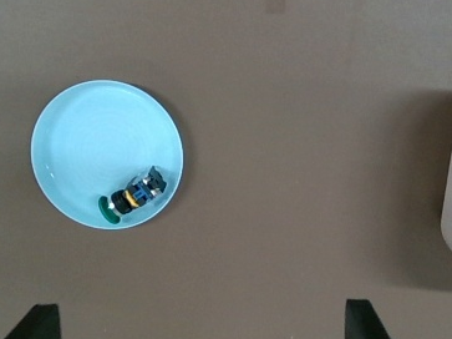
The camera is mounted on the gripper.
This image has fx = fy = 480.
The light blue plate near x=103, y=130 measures 7.3 inches across.
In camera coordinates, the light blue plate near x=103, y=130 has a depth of 23.3 inches.
